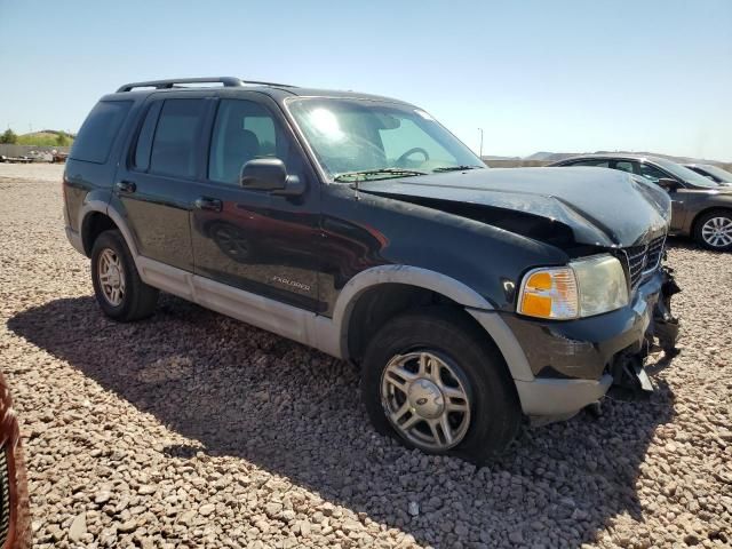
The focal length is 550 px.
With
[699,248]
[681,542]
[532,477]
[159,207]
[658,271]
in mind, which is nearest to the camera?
[681,542]

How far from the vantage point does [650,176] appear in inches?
373

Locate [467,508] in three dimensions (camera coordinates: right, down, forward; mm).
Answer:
(465, 1074, 2510)

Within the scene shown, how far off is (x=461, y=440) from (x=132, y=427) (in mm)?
1855

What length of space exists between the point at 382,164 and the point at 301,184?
2.14 ft

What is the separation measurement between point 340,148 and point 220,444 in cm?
188

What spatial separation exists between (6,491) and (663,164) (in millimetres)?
10556

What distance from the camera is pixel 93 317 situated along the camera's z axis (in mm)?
5070

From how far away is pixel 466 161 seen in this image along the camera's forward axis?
4.10 meters

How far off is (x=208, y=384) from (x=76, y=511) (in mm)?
1403

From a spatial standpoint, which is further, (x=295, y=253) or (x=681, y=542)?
(x=295, y=253)

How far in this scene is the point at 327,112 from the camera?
361cm

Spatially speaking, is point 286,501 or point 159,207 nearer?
point 286,501

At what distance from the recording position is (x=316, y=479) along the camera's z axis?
272 centimetres

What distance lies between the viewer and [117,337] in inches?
180

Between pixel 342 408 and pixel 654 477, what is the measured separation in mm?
1767

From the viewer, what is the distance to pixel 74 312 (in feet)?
17.0

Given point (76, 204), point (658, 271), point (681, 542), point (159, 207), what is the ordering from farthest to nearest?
1. point (76, 204)
2. point (159, 207)
3. point (658, 271)
4. point (681, 542)

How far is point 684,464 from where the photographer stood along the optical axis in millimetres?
2926

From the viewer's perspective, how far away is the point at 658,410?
349 cm

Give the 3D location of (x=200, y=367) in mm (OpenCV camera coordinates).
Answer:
(-1218, 687, 4027)

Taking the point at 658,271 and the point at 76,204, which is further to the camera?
the point at 76,204

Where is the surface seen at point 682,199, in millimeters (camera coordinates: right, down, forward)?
(5408, -1281, 9344)
